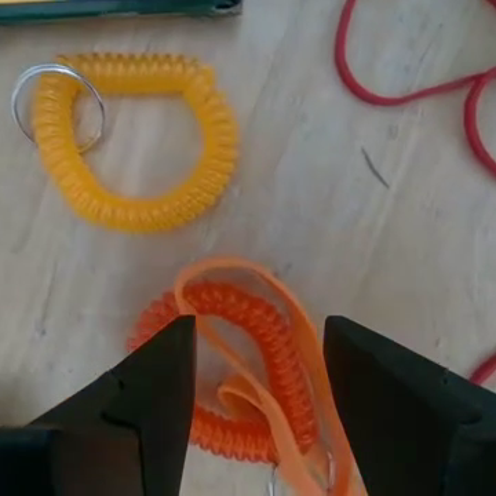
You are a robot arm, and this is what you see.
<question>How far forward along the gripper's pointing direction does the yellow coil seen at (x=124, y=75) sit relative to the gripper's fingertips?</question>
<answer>2.8 cm or so.</answer>
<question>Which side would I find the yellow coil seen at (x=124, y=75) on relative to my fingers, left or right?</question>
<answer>The answer is left.</answer>
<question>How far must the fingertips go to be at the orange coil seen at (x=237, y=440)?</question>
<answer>Roughly 3.4 cm.</answer>
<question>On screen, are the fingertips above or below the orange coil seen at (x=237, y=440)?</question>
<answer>The fingertips appear above the orange coil seen at (x=237, y=440) in the photo.</answer>
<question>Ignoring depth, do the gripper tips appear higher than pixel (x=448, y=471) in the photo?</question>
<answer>Yes.</answer>
